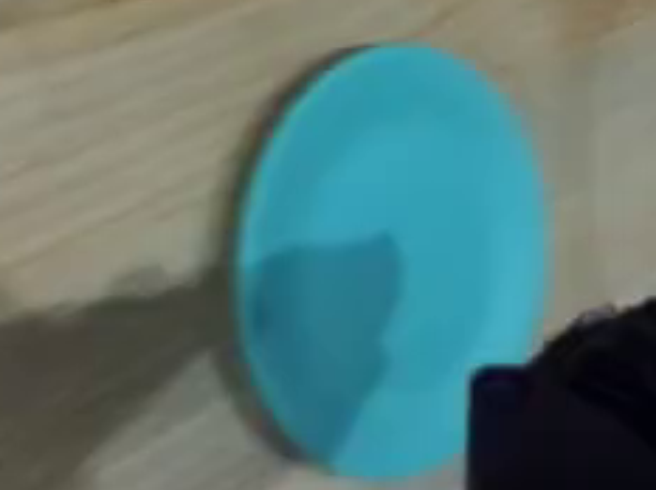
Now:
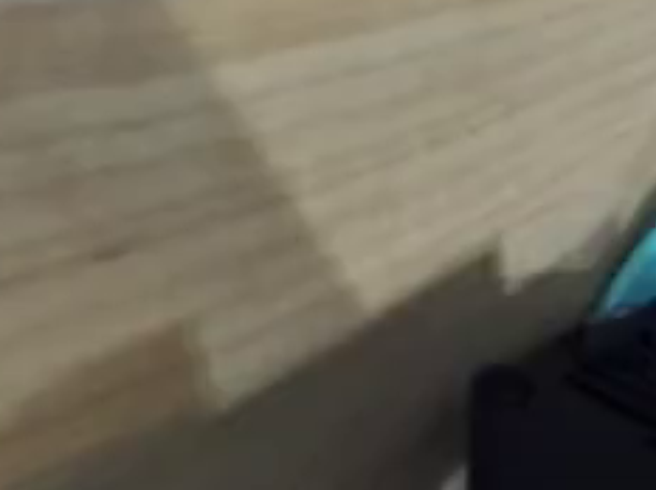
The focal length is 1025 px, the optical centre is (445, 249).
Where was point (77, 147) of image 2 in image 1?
out of view
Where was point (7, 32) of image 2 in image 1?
out of view
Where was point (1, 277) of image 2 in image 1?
out of view
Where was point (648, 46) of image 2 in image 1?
[259, 71]
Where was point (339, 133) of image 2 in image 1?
out of view
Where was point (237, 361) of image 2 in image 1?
out of view
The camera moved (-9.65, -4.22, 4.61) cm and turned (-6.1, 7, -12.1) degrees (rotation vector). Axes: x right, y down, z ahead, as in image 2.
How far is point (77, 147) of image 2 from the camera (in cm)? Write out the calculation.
In image 1: out of view, so can't triangulate
Depth by eye ≈ 9.8 cm
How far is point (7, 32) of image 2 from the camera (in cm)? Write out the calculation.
In image 1: out of view, so can't triangulate
Depth by eye ≈ 8.9 cm
